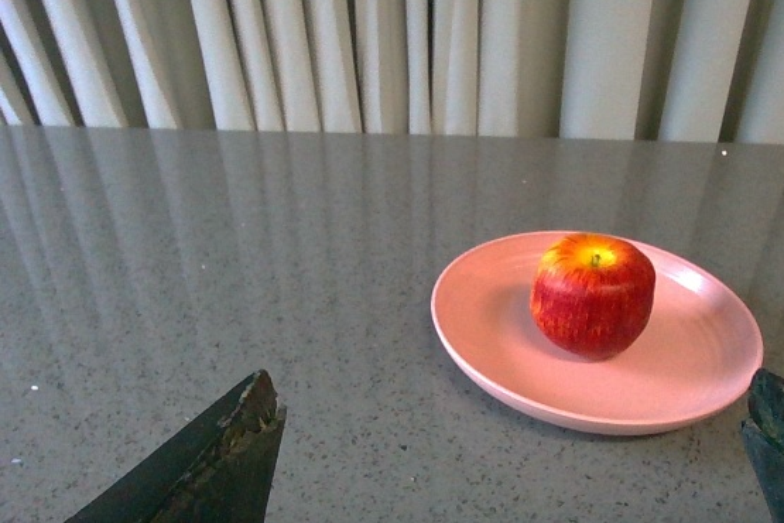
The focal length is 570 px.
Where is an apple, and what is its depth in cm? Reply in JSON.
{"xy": [595, 280], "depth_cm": 30.4}
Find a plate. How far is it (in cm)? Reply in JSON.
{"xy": [692, 363], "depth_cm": 32.9}
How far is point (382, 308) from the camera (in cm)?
38.6
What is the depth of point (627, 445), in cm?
28.2
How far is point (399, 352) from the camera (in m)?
0.345
